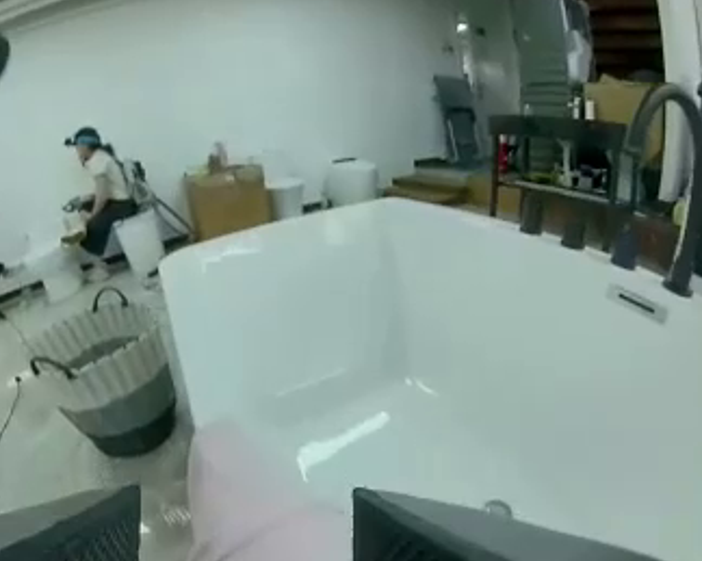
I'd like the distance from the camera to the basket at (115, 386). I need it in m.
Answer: 0.62 metres.
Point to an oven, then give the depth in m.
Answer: I don't see an oven.
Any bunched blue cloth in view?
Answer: Nope.
